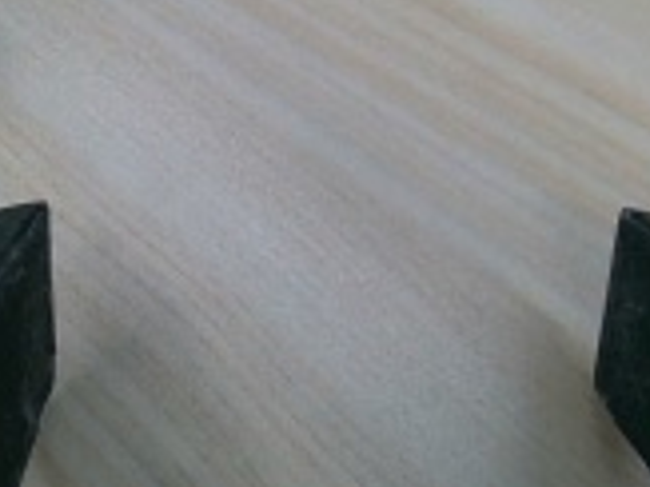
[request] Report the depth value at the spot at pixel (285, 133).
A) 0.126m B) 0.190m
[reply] A
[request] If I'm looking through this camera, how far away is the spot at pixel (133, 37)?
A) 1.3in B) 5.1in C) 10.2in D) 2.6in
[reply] B
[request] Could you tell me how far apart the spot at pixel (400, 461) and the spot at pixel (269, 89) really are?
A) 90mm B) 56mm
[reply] B
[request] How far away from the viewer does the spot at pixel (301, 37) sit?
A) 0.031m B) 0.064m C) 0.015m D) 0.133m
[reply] D
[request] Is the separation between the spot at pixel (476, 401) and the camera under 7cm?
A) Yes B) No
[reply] B
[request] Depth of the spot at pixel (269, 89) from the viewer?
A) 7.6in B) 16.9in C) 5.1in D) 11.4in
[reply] C
